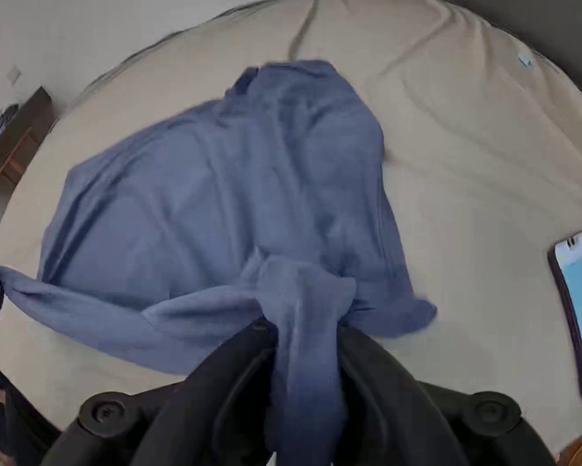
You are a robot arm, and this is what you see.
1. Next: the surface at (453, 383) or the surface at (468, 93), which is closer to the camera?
surface at (453, 383)
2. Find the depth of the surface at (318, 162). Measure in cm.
27.6
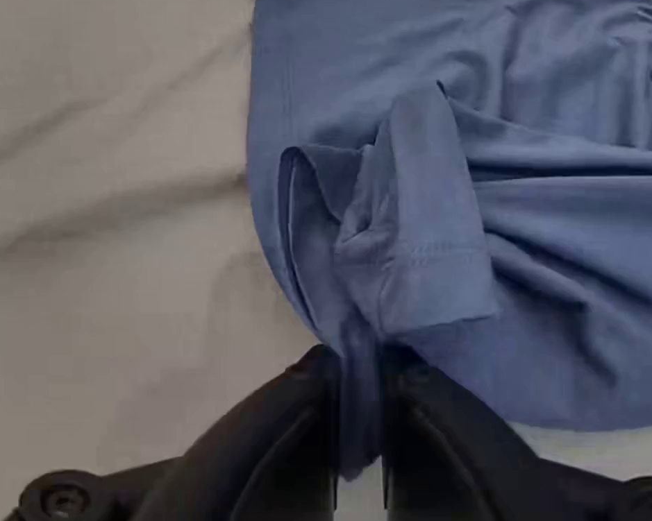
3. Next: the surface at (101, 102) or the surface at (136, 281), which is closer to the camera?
surface at (136, 281)
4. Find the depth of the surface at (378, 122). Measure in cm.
16.5
